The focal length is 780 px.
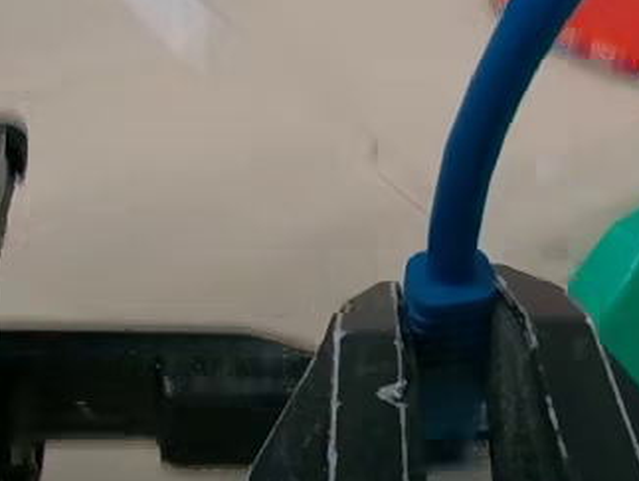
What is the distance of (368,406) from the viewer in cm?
6.8

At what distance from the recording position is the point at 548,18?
6.8 centimetres

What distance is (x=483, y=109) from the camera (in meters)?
0.075

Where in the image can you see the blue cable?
(537, 40)

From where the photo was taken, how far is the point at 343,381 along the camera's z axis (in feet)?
0.234

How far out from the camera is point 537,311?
7.9 centimetres

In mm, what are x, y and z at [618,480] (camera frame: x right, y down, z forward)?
(23, 19, 60)

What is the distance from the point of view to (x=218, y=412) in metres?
0.119

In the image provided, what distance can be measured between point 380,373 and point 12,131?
110mm

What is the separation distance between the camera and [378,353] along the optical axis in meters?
0.075

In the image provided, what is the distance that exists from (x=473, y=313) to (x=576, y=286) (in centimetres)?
7.1

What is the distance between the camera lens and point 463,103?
3.03 inches

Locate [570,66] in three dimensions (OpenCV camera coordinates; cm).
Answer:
(12.2, -8.4, 37.0)
